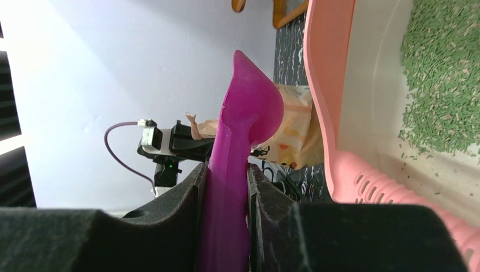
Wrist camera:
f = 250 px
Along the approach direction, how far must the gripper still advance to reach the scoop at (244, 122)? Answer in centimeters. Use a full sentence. Depth-wise, along the approach, the scoop at (244, 122) lies in front of the fingers by 3.0 cm.
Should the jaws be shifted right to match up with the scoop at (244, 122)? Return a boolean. true
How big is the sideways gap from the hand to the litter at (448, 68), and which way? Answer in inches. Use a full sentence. The arm's lateral step to align the jaws with the litter at (448, 68) is 8.8 in right.
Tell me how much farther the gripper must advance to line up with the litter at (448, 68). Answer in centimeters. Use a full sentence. To be level with the litter at (448, 68), the gripper must still advance 13.1 cm.
